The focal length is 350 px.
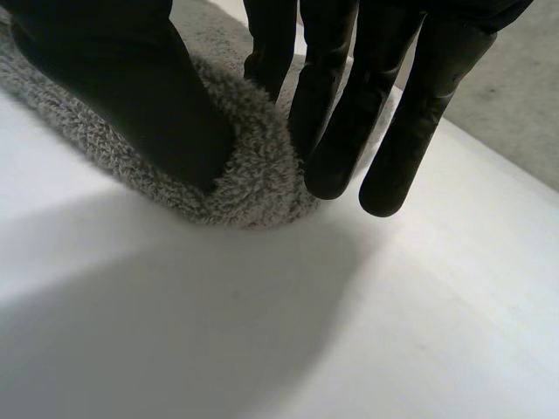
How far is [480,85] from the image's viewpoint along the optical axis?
58.9 cm

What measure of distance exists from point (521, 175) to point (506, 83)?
0.155 m

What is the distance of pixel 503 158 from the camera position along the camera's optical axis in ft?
1.908

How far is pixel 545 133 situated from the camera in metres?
0.554

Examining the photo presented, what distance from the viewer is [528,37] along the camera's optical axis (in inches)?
21.16

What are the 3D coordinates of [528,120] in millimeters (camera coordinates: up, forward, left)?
(143, 563, -417)

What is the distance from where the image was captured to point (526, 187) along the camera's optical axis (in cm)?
53.3

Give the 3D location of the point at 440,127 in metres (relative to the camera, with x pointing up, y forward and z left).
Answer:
(0.135, 0.578, -0.277)

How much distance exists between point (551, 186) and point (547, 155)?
0.051 metres

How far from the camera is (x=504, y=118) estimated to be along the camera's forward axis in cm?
58.1

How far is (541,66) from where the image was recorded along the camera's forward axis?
1.765 ft

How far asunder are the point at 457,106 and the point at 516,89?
3.53 inches

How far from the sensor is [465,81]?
60.0 cm

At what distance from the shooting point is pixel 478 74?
1.923 feet

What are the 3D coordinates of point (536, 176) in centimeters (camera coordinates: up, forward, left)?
(5.0, 57.3, -43.8)
